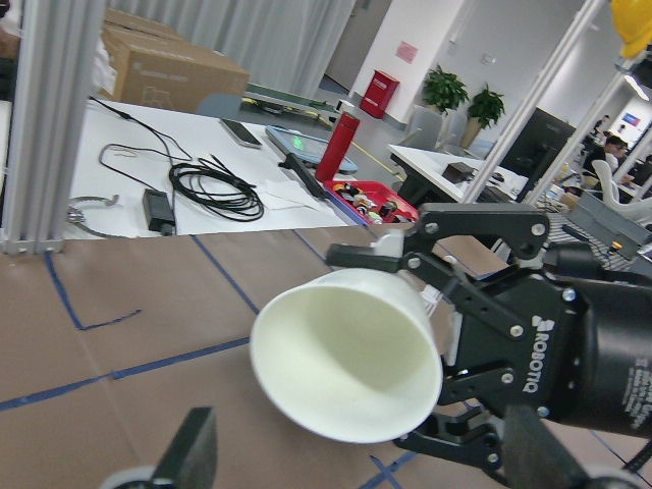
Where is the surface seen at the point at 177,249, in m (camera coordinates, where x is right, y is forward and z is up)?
(-0.238, 0.735, -0.008)

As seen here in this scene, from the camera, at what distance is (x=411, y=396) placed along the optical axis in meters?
0.261

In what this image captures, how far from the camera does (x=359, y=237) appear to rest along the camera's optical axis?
1.066 m

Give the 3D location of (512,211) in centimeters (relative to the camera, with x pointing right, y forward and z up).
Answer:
(9.9, 25.5, 1.8)

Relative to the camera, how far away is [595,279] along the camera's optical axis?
0.272 m

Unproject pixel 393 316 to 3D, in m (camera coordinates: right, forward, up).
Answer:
(0.038, 0.281, -0.043)

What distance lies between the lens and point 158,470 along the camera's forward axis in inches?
4.38

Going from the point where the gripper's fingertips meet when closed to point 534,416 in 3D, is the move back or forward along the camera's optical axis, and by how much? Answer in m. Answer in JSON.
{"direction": "back", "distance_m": 0.024}

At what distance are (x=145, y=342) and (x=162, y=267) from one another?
15.0cm

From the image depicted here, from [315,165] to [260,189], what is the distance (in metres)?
0.366

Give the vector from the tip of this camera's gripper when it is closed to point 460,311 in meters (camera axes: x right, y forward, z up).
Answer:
(0.060, 0.099, 0.021)

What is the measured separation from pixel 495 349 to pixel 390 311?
0.204ft

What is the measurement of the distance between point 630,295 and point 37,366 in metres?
0.522

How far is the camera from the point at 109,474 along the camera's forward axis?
1.400 ft

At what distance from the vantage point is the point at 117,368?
1.700 feet

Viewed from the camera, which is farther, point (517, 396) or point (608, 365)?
point (517, 396)

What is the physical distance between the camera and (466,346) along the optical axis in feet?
0.860

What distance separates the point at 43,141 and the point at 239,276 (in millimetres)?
336

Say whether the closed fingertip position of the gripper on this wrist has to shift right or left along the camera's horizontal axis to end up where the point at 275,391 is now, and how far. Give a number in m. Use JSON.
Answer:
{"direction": "left", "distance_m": 0.044}

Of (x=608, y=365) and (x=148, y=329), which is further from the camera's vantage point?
(x=148, y=329)

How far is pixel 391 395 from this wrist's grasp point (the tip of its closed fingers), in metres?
0.120

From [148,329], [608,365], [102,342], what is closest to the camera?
[608,365]

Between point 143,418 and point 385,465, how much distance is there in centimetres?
29.1

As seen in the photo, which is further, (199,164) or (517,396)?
(199,164)

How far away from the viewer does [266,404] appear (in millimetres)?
570

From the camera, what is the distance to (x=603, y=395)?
0.789 feet

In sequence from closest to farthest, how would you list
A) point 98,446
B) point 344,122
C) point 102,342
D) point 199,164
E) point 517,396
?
point 517,396
point 98,446
point 102,342
point 199,164
point 344,122
